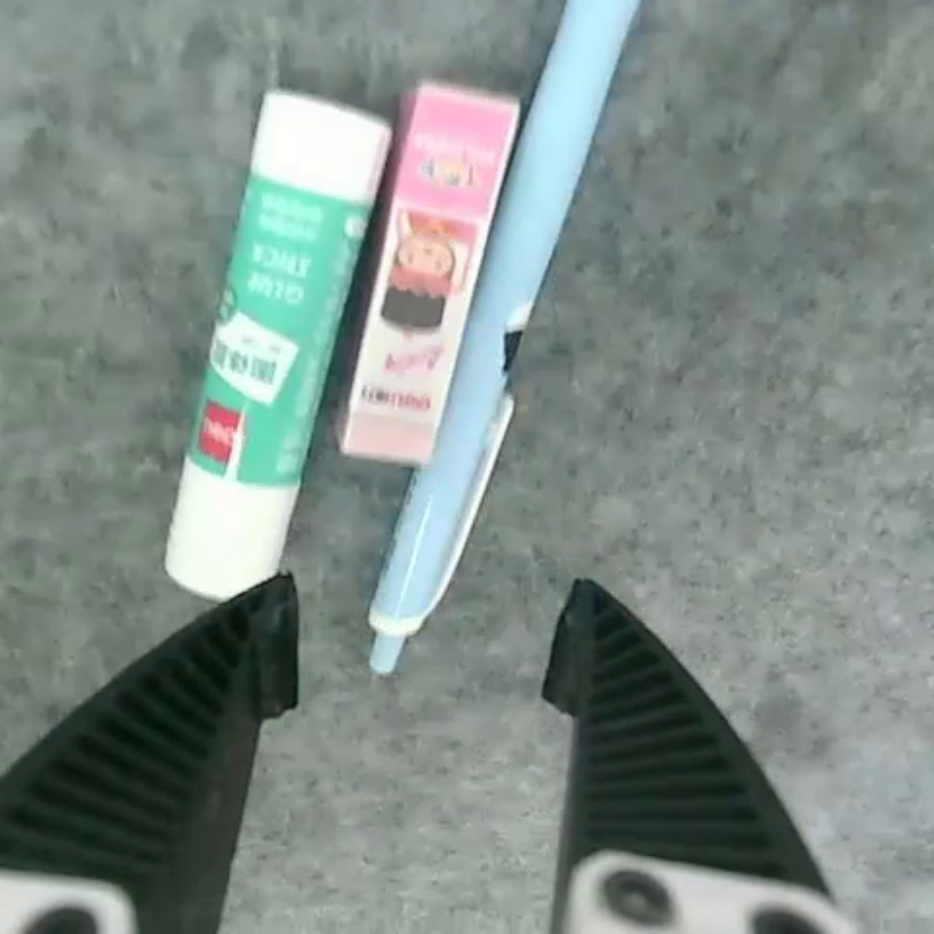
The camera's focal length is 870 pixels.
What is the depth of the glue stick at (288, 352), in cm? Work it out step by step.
Actual size: about 2.0 cm
Opposite edges: (212, 336), (330, 362)
Size in pixels = sqrt((330 - 212)^2 + (362 - 336)^2) = 121 px
Depth = focal length * actual size / size in pixels = 870 * 2.0 / 121 = 14.4 cm
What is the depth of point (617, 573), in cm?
18.0
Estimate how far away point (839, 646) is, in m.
0.190
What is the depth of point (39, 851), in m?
0.080
